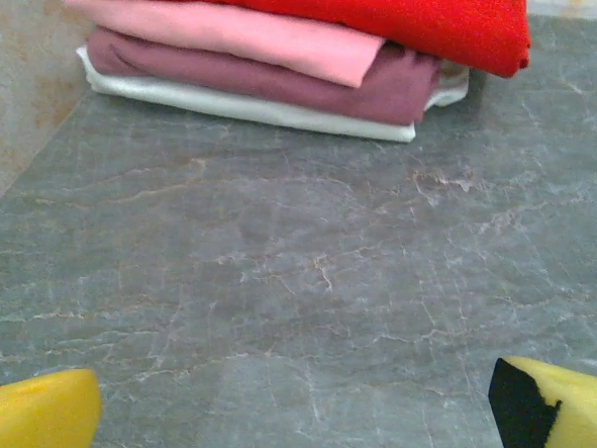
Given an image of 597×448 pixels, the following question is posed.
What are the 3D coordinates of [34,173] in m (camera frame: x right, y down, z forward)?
(-0.186, -0.036, 0.273)

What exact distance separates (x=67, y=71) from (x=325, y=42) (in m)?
0.261

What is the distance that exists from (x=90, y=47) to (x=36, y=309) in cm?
18.7

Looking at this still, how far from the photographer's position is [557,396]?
7.2cm

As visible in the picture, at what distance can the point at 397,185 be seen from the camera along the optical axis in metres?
0.256

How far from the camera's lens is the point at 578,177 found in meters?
0.256

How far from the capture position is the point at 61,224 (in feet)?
0.812

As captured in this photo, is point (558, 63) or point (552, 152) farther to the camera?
point (558, 63)

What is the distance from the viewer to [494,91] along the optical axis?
1.001ft

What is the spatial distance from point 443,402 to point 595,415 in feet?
0.425

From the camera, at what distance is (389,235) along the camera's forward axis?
235 mm

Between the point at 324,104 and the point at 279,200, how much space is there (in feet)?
0.221

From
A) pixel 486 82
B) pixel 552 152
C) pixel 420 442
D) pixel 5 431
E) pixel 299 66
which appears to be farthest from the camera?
pixel 486 82

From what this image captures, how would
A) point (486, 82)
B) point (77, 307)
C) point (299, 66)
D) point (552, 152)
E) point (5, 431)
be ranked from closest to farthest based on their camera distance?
point (5, 431), point (77, 307), point (299, 66), point (552, 152), point (486, 82)

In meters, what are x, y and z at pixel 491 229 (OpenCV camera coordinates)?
(0.113, 0.003, 0.235)

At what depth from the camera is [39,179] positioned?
0.270 m

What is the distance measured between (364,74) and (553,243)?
145mm

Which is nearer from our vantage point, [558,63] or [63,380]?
[63,380]

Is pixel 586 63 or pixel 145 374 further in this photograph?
pixel 586 63

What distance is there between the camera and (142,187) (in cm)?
26.2

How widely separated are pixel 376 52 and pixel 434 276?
13.4cm

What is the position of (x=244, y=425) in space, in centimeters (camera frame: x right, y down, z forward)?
(-2.5, 9.2, 17.9)

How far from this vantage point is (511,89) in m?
0.306
